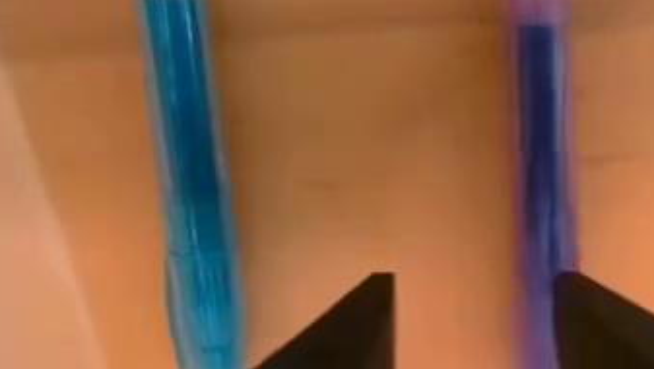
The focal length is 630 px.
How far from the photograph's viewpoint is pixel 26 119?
117mm

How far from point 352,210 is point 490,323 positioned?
39 millimetres

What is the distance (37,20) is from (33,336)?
0.065 m

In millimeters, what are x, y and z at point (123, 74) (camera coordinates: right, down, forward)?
(-34, -19, 113)

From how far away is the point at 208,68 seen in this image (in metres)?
0.108

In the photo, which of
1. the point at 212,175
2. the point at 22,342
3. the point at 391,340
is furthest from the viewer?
the point at 22,342

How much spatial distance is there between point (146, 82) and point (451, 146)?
2.10 inches

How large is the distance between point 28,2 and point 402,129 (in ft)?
0.210

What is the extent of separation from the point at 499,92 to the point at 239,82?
45 millimetres

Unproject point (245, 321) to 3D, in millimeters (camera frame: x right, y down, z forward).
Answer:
(-16, 28, 132)

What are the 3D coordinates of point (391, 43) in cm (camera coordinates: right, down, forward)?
(1.1, -2.4, 10.7)

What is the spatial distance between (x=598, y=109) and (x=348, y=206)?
5.0 centimetres

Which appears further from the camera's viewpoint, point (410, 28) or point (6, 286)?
point (6, 286)

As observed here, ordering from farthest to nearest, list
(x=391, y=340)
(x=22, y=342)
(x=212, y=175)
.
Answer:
(x=22, y=342), (x=212, y=175), (x=391, y=340)

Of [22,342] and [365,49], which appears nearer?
[365,49]

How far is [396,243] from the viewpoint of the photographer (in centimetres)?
12.2

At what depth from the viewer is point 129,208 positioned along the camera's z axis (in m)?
0.123

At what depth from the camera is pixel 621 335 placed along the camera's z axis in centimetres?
7.5

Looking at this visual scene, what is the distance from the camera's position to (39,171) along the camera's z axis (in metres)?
0.121

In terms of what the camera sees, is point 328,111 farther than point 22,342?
No

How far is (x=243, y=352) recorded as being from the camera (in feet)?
0.440

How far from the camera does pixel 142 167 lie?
120mm

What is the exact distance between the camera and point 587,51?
0.104 m
